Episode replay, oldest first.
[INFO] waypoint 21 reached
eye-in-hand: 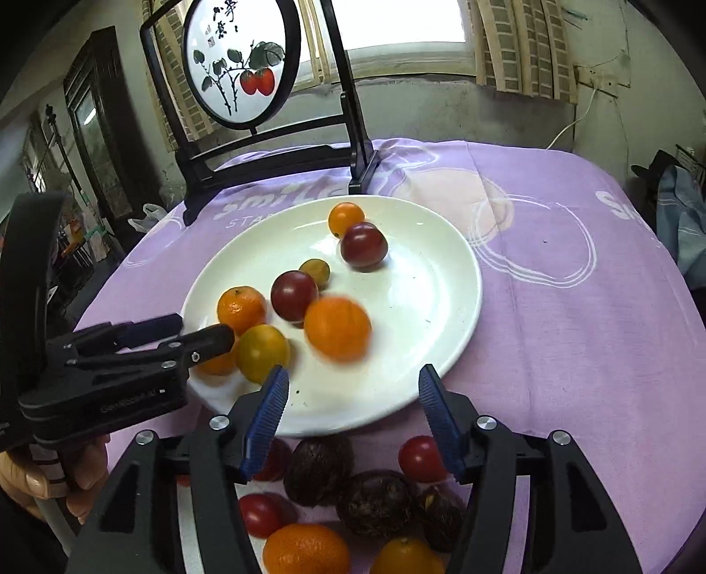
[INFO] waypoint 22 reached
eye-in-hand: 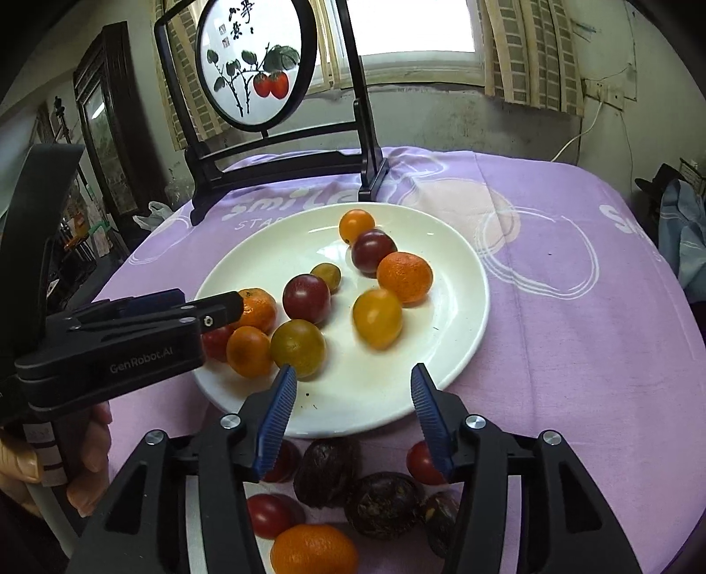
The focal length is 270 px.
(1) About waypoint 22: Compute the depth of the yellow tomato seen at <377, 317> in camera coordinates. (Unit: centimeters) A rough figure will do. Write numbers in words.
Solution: eighteen centimetres
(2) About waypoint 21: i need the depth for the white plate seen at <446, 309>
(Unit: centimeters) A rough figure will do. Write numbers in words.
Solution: nineteen centimetres
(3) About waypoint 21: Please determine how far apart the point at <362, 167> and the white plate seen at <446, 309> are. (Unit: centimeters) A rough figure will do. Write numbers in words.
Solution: twenty-six centimetres
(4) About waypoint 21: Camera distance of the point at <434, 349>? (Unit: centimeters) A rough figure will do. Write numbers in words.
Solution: seventeen centimetres
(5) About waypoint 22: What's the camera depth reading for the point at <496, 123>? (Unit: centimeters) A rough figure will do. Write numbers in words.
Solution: seventy-one centimetres
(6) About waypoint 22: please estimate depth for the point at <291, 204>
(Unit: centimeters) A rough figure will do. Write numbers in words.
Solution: thirty-nine centimetres
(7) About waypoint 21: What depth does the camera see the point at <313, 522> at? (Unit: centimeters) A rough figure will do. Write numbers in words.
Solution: twelve centimetres
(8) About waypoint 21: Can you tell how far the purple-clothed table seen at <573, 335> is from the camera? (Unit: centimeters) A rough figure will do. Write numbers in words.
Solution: sixteen centimetres
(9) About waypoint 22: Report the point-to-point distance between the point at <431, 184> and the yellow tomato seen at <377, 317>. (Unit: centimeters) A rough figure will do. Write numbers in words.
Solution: twenty-six centimetres
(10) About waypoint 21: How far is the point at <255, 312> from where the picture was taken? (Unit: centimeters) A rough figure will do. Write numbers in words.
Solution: twenty centimetres
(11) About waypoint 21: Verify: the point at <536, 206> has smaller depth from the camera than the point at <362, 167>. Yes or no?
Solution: yes
